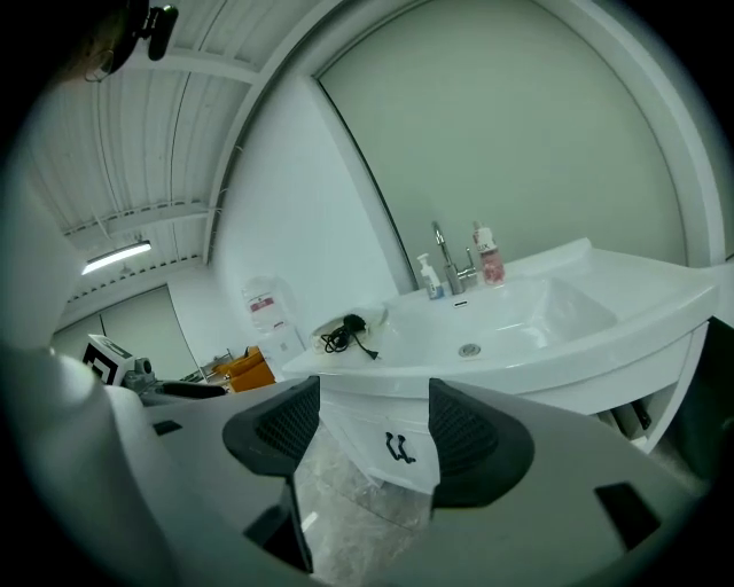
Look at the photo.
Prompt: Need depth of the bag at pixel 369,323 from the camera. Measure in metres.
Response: roughly 0.559 m

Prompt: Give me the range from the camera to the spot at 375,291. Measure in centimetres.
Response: roughly 84.6 cm

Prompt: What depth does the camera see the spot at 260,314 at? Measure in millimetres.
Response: roughly 1317 mm

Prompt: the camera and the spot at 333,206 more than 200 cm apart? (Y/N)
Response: N

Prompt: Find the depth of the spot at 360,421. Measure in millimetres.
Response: roughly 407 mm

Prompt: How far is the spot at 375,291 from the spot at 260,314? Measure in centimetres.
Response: roughly 106.7 cm

